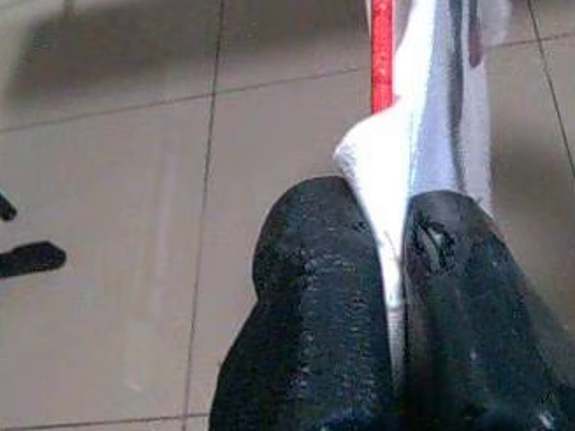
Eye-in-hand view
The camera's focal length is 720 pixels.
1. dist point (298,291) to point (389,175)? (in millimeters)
About 19 millimeters.
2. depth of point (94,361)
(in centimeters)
About 101.3 centimeters.
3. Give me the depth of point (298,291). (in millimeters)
About 69 millimeters.
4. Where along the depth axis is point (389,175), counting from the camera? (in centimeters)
About 8.0 centimeters.
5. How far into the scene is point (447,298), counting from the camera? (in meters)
About 0.068 meters.
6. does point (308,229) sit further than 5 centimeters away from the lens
Yes.
